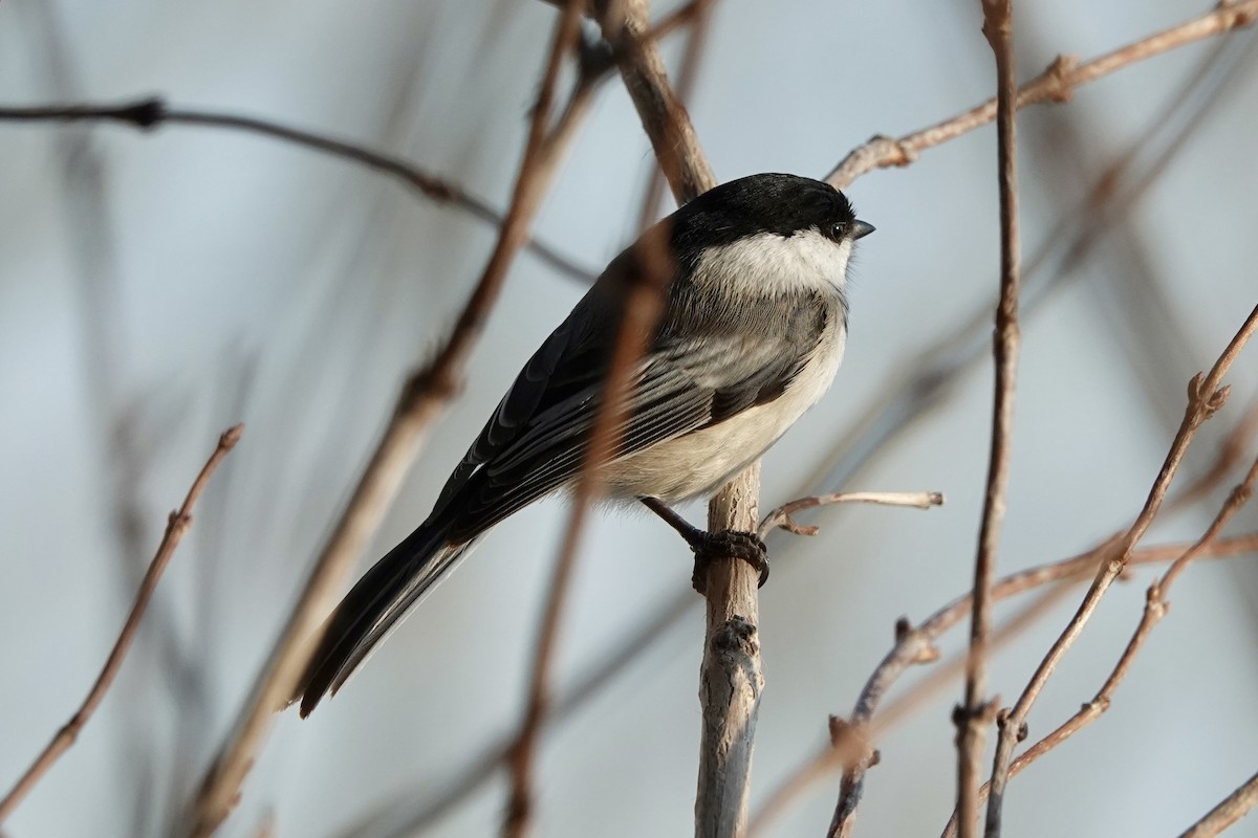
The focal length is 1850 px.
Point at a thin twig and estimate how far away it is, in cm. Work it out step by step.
Location: (842, 498)
Edge pixels: (760, 522), (942, 492)
Span in the image = √((942 - 760)² + (522 - 492)²) = 184 px
True span ≈ 2.6 cm
Depth = focal length · true span / span in the image = 1850 · 2.6 / 184 = 26.1 cm
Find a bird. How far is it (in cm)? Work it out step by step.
Location: (671, 398)
Edge pixels: (294, 700), (851, 218)
Span in the image = √((851 - 294)² + (700 - 218)²) = 737 px
True span ≈ 12.1 cm
Depth = focal length · true span / span in the image = 1850 · 12.1 / 737 = 30.4 cm
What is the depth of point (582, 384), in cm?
30.0
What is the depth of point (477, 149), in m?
0.26
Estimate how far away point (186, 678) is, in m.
0.18
